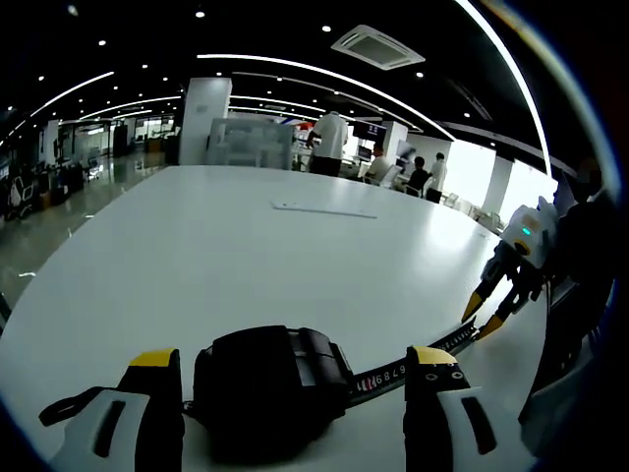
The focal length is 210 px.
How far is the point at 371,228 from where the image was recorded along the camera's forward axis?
431 millimetres

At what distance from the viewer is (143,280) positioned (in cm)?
18.7

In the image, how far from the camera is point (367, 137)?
4.707 metres

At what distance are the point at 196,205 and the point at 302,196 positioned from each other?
277mm

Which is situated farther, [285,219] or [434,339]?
[285,219]

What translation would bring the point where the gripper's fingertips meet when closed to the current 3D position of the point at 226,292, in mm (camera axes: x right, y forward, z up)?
(-87, 90, 11)

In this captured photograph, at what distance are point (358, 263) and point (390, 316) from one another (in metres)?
0.103

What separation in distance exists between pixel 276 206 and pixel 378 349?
359 mm

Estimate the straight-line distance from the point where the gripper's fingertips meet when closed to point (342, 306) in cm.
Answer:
11.0

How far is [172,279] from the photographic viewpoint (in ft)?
0.660

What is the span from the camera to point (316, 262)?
285 millimetres

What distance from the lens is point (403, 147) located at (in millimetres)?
4895

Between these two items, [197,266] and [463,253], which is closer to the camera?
[197,266]

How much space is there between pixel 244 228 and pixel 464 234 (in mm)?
723

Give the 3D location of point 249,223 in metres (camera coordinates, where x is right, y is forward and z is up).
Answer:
(-0.097, 0.351, 0.042)

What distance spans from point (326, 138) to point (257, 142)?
133.7 cm

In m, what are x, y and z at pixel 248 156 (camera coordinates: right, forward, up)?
(-0.320, 1.061, 0.513)

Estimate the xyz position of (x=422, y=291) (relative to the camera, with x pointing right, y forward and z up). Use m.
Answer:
(0.169, 0.262, -0.063)

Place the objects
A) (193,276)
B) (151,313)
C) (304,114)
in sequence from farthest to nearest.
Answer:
1. (304,114)
2. (193,276)
3. (151,313)

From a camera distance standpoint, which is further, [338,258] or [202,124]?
[202,124]

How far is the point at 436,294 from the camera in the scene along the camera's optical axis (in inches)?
10.26

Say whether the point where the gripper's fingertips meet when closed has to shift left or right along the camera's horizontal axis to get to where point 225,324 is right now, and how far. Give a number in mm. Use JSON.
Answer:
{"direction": "left", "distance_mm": 76}

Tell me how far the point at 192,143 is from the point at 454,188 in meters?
6.744

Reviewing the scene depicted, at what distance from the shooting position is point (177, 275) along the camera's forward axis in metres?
0.209

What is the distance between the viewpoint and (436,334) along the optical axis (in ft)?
0.634

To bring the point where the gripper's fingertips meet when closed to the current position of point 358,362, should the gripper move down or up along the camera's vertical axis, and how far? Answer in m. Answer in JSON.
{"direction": "down", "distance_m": 0.042}

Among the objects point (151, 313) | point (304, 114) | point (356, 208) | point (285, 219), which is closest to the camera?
point (151, 313)
